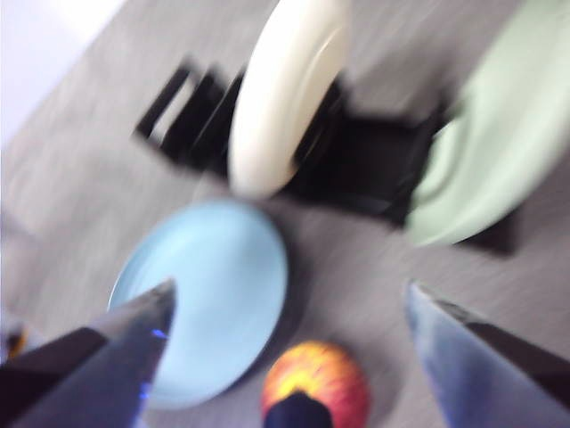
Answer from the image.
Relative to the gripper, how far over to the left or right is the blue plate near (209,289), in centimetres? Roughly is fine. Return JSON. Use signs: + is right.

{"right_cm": -8}

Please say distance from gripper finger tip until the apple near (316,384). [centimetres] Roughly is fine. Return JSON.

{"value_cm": 16}

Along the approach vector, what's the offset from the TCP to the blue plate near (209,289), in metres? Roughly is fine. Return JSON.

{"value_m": 0.23}

